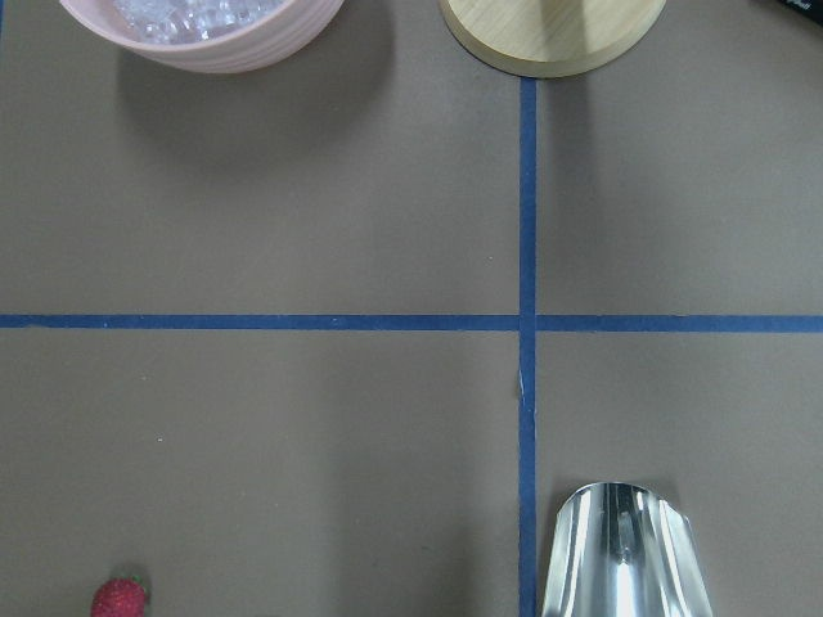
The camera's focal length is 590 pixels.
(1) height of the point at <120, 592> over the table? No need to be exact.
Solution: 2 centimetres
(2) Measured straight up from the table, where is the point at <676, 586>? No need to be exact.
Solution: 2 centimetres
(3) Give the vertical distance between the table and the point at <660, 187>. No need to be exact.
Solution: 0 centimetres
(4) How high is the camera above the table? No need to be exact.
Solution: 37 centimetres
